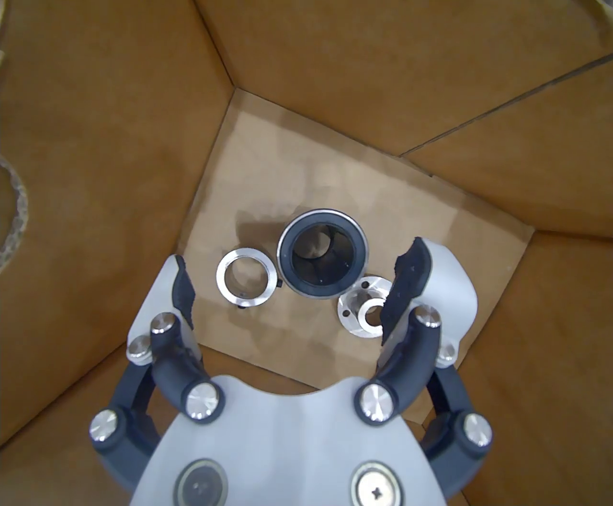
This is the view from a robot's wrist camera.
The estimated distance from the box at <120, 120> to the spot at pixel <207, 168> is 0.097 metres.
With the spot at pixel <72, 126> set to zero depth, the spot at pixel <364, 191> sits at 0.118 metres.
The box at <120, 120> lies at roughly 0.089 metres from the camera.
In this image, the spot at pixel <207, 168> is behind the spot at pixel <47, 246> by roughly 0.105 metres.
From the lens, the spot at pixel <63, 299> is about 0.097 metres away.
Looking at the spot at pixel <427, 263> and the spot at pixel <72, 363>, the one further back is the spot at pixel <72, 363>.
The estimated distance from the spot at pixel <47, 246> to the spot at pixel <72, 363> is 0.081 metres.
